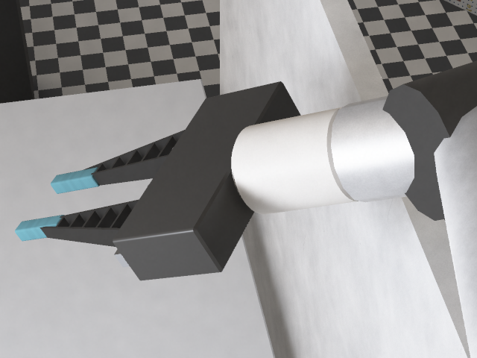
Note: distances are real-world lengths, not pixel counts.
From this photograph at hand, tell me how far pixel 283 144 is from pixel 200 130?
87mm

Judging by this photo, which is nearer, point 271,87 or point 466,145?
point 466,145

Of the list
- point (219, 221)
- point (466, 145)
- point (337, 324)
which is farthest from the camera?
point (337, 324)

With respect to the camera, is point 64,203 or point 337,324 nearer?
point 337,324

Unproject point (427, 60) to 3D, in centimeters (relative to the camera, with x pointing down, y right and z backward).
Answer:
(-25.8, 41.2, -232.4)

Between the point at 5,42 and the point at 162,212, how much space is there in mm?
1524

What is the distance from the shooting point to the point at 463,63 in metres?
2.318

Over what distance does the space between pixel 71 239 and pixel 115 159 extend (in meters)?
0.066

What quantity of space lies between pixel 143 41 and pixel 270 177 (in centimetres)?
184.4

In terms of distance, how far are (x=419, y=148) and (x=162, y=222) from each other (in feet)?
0.471

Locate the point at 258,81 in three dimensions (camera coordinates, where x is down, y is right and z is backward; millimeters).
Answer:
(-100, 20, -1093)

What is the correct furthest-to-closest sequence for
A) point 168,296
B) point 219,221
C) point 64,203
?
1. point 64,203
2. point 168,296
3. point 219,221

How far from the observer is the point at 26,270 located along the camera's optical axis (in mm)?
1132

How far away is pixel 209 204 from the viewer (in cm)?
55.3

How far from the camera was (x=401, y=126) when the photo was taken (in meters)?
0.510

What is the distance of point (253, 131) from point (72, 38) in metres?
1.854

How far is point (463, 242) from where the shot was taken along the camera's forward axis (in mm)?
395

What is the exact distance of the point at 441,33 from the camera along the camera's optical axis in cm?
238.9

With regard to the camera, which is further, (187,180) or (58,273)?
(58,273)

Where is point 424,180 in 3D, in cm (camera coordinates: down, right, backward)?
(0.1, 8.8, -50.5)

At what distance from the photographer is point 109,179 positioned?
67.4 centimetres

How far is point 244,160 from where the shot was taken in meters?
0.564

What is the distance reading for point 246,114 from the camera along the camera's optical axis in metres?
0.613
